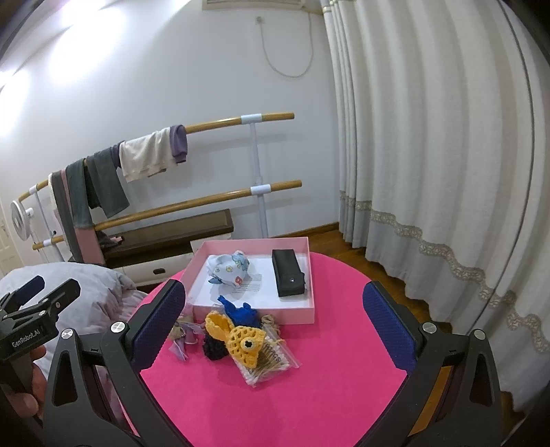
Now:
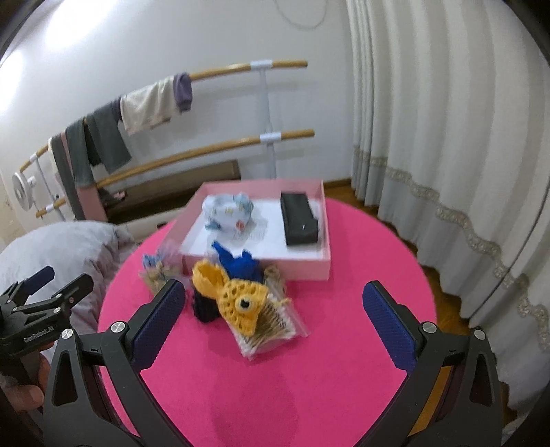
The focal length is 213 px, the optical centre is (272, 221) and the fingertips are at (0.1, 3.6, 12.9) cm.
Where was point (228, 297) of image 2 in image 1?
[235, 339]
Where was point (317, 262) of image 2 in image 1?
[304, 309]
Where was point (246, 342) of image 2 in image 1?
[250, 373]
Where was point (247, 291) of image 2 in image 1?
[249, 334]
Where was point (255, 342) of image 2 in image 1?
[257, 373]
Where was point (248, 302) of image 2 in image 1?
[251, 342]
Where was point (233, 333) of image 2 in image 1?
[239, 367]
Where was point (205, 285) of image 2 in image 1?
[217, 331]
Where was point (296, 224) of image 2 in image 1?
[286, 279]
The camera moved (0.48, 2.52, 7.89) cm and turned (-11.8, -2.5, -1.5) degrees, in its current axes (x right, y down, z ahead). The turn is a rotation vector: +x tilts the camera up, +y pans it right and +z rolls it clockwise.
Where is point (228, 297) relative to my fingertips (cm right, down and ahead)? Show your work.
Same point in image 1: (235, 339)
Lens distortion: too large to triangulate
Depth by eye ≈ 22.7 cm
Right of the camera ≈ -5.0 cm
Down from the camera ≈ 8.5 cm
From the fingertips = (right, down, depth) - fingertips = (-5.0, 8.5, 22.7) - (0.1, 3.6, 12.9) = (-5.1, 4.9, 9.8) cm
Between the fingers? no
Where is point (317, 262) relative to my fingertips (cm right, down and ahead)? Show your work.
Same point in image 1: (304, 309)
Lens distortion: small
With the camera's turn undone = (304, 309) rotated by (11.8, 2.5, 1.5) degrees = (310, 262)
Parallax in x = 310 - 317 = -7 px, too small to triangulate
Depth by eye ≈ 29.2 cm
Right of the camera ≈ 6.3 cm
Down from the camera ≈ 5.8 cm
From the fingertips = (right, down, depth) - fingertips = (6.3, 5.8, 29.2) - (0.1, 3.6, 12.9) = (6.2, 2.2, 16.3) cm
Between the fingers? no
